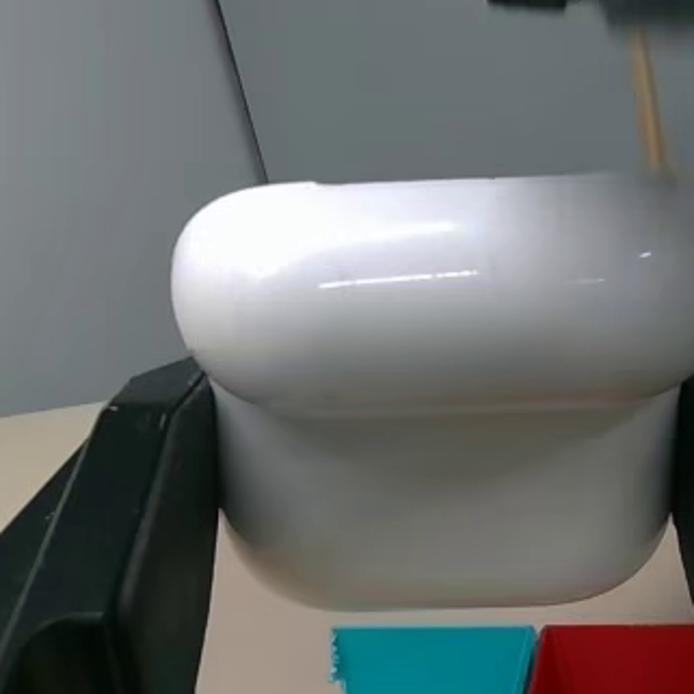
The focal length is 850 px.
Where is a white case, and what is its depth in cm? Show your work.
Position in the image: (457, 390)
Edges: (216, 400), (680, 386)
Size in pixels = sqrt((680 - 216)^2 + (400 - 386)^2) = 464 px
Physical size ≈ 4.5 cm
Depth = focal length * physical size / size in pixels = 850 * 4.5 / 464 = 8.2 cm
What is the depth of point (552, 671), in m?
0.262
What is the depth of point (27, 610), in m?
0.061
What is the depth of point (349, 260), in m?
0.073
